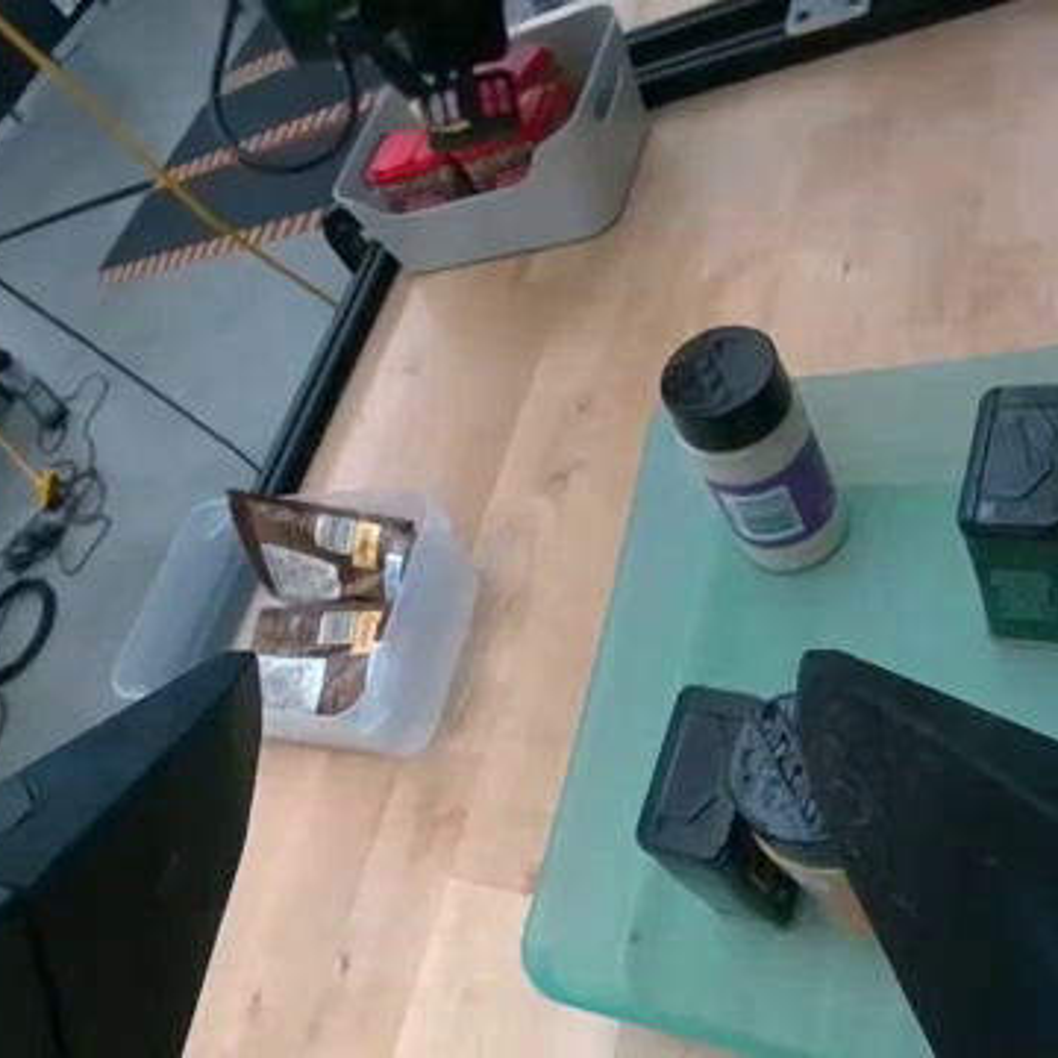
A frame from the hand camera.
Input: Can I get the width of the dark lid at pixel (724, 377), in inches?
Output: 1.6 inches
Input: Give an estimate of the distance between the tray at pixel (762, 988) and the dark lid at pixel (724, 377). [inches]
Output: 8.6 inches
